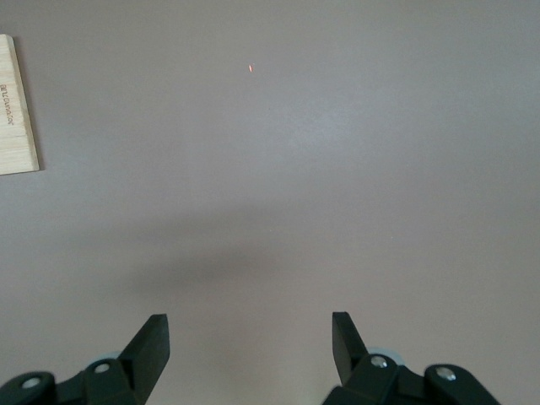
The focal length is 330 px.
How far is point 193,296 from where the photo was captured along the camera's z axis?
2.081 feet

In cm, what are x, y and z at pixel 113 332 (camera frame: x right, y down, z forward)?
(-31.5, 25.4, 64.2)

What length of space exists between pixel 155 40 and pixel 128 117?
0.14 metres

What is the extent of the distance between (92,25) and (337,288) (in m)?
0.66

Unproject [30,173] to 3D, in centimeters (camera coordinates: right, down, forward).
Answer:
(-44.8, -5.7, 60.0)

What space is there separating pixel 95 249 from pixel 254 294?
0.32m

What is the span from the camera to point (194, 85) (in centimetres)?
58.4

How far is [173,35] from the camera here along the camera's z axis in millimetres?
573

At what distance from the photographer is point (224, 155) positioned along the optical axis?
600 millimetres

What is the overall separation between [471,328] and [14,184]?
3.027ft

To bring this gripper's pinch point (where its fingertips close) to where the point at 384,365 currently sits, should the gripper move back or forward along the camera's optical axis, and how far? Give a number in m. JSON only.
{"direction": "back", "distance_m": 0.059}

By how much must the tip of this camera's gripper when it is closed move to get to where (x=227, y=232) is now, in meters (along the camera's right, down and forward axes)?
(-0.074, -0.006, 0.455)

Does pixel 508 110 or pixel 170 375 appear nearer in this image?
pixel 508 110

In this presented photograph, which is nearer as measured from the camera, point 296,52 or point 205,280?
point 296,52

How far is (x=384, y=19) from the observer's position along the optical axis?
0.57 metres

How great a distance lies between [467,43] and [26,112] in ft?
2.62

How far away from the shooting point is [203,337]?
64.5cm

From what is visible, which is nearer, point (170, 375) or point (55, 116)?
point (55, 116)

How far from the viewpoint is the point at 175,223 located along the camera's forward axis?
2.020 feet

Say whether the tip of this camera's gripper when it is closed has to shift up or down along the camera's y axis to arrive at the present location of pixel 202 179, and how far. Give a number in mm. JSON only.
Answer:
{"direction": "up", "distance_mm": 105}

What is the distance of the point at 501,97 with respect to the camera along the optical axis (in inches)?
23.13

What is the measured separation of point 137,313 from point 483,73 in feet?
2.59

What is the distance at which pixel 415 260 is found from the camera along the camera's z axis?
62.6cm

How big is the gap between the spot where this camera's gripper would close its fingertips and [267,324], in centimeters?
51.0

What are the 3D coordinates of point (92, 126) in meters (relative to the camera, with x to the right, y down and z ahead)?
(-0.328, -0.142, 0.592)
